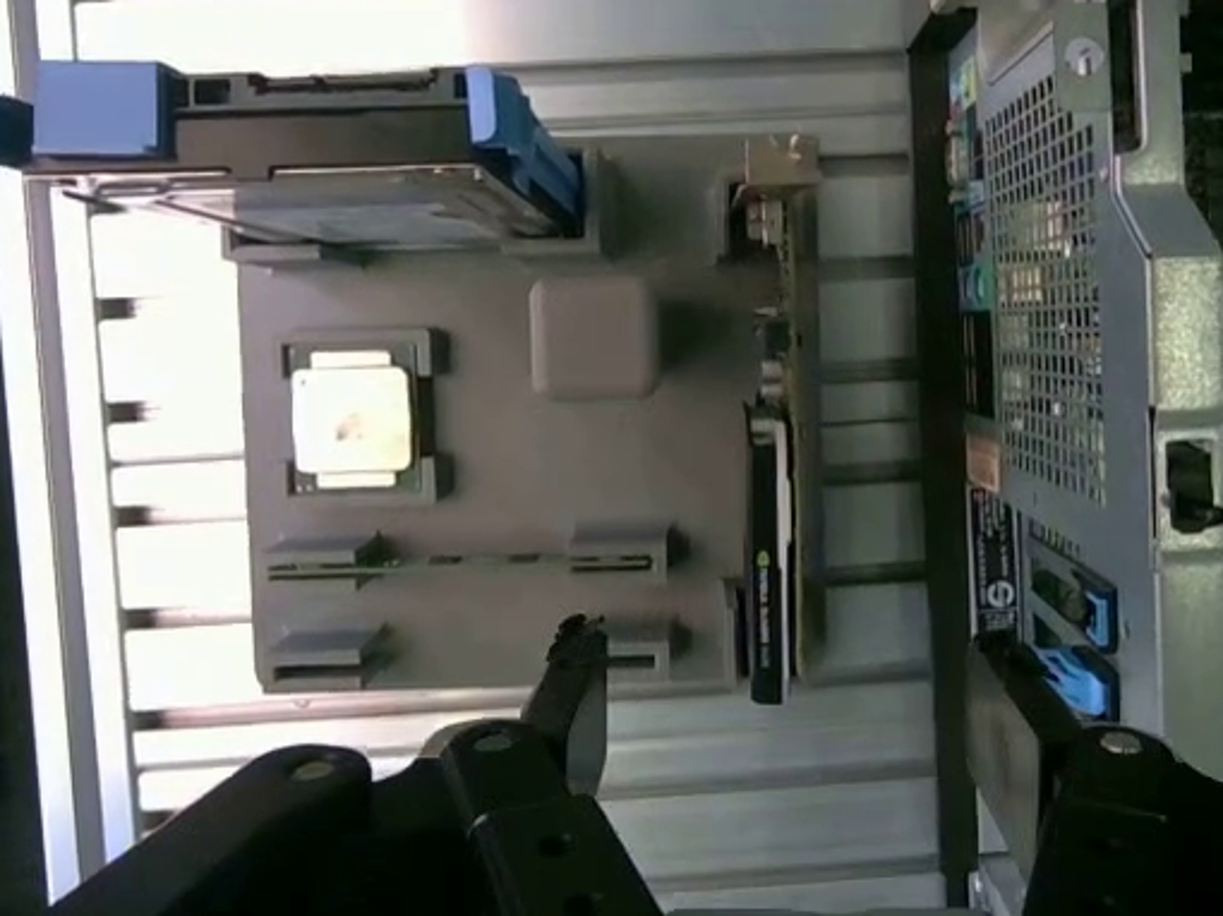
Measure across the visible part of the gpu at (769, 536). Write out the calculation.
Actual size ≈ 9.3 cm
Edge pixels: (769, 404), (769, 703)
Apparent size = 703 − 404 = 299 px
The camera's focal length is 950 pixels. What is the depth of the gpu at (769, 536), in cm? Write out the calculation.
Depth = focal length × actual size / apparent size = 950 × 9.3 / 299 = 29.5 cm
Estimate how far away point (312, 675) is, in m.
0.34
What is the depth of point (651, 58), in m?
0.36
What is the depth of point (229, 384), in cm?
35.9
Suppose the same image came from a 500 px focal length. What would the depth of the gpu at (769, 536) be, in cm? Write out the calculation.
Depth = focal length × actual size / apparent size = 500 × 9.3 / 299 = 15.6 cm
